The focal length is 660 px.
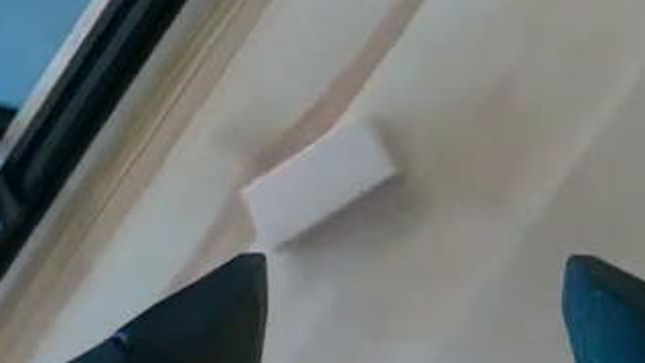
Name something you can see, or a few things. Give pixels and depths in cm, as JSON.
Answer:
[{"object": "tan block", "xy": [319, 185], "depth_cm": 26.4}]

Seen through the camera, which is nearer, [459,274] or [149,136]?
[459,274]

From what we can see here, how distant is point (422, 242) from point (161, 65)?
147 mm

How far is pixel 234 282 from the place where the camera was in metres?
0.09

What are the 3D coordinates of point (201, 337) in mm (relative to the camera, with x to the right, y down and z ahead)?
(-14, 18, 76)

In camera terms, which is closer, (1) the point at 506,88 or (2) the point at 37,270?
(1) the point at 506,88

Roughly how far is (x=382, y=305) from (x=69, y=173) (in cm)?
16.2

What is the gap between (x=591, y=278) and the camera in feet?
0.31

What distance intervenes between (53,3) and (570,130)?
1.45m

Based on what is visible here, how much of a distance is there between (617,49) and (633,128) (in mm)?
31

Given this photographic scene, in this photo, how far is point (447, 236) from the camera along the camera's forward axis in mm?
260

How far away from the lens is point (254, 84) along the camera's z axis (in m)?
0.29

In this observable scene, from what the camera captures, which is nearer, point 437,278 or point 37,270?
point 437,278

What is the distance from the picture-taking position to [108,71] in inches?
11.91

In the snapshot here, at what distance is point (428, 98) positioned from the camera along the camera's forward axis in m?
0.27

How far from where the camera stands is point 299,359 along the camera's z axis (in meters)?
0.28

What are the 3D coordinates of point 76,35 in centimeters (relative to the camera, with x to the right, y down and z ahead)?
(-11.9, -7.1, 32.6)

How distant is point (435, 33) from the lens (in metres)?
0.27
